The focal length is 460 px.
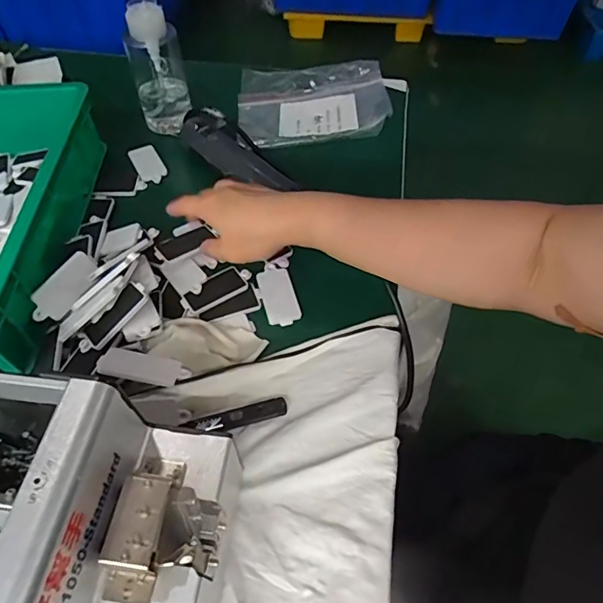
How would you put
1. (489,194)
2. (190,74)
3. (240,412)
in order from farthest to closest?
(489,194)
(190,74)
(240,412)

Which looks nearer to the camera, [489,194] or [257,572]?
[257,572]

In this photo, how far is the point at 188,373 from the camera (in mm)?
381

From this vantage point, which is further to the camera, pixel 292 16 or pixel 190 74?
pixel 292 16

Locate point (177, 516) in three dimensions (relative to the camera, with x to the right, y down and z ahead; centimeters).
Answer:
(-7.1, 12.3, 26.3)

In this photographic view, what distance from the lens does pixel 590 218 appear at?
0.323 m

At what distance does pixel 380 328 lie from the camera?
1.377ft

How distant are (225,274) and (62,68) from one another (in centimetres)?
47.5

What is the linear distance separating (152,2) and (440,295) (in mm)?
439

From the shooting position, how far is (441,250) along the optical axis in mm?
383

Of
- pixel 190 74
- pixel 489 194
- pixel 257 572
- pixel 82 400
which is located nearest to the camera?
pixel 82 400

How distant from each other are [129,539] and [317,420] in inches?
6.87

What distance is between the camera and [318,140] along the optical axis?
567 mm

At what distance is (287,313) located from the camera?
0.441 metres

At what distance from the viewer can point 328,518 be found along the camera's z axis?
0.338m

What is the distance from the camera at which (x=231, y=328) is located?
42.6cm

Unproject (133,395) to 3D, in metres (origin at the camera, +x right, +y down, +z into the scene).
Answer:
(-0.131, 0.073, 0.359)

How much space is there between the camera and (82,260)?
0.416 m

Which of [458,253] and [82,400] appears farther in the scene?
[458,253]

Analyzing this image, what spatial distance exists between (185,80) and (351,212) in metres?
0.344

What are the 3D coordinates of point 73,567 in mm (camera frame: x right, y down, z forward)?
(-110, 128, 221)

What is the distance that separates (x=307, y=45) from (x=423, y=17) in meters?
0.503

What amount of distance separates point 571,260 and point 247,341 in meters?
0.264
